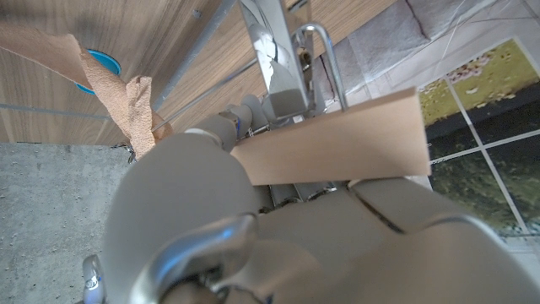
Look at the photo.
### Does the slat at pixel <338, 144> fall at a range of less than 0.1 m from the camera? Reply YES or NO.
YES

### How far does the surface at <83, 247> lie from the point of view of this shot? In metres, please.
about 0.587 m

### Which of the surface at <114, 157> or the surface at <150, 27> is the shorter distance from the camera?
the surface at <150, 27>

### Which is nearer in depth, the surface at <446, 163> or the surface at <254, 93>?
the surface at <446, 163>

### What depth does the camera see the surface at <45, 261> at? In metres, please.
about 0.527 m

### Estimate the camera's range to the surface at <233, 63>. In metres, please.
about 0.439 m

### How distant is the slat at pixel <338, 144> from the surface at <114, 157>? In metres, please.
about 0.862 m

### Please determine how far apart the surface at <45, 261> and the surface at <233, 63> are. In metres, please.
about 0.722 m

